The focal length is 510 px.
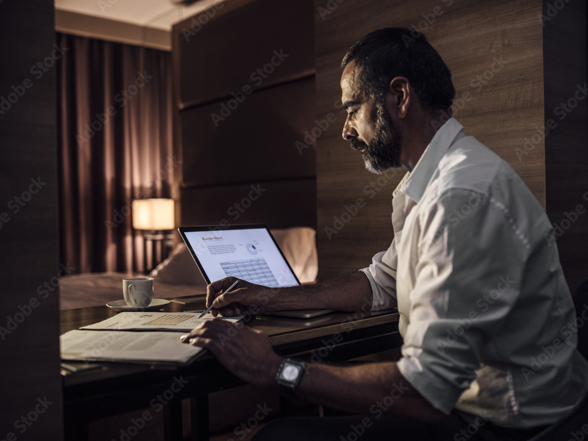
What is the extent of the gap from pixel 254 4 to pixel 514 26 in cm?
226

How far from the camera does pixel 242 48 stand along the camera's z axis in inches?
139

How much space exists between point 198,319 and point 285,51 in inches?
94.6

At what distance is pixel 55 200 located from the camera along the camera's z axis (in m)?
0.75

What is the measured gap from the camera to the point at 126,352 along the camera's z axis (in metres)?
0.89

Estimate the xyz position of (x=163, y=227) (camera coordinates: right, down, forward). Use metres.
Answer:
(-1.21, 0.06, 4.72)

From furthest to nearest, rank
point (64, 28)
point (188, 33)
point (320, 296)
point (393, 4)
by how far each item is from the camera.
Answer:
point (64, 28)
point (188, 33)
point (393, 4)
point (320, 296)

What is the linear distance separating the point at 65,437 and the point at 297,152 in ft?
8.41

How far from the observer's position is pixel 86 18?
4937 mm

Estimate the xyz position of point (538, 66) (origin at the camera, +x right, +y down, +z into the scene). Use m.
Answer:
(0.71, -0.45, 1.50)

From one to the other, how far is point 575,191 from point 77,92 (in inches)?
178

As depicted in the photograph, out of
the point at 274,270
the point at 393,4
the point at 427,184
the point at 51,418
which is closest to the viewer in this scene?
the point at 51,418

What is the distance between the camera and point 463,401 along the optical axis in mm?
979

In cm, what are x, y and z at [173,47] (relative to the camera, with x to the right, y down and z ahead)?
(-99, -142, 420)

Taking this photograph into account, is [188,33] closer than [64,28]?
Yes

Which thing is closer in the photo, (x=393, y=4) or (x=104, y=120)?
(x=393, y=4)

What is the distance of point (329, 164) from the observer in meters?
2.21

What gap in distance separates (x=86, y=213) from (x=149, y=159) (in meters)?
0.86

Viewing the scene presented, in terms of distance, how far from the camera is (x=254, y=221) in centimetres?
354

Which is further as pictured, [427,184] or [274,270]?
[274,270]

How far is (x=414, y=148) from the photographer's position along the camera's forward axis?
123 cm

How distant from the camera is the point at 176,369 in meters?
0.87

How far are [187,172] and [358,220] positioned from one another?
232 cm
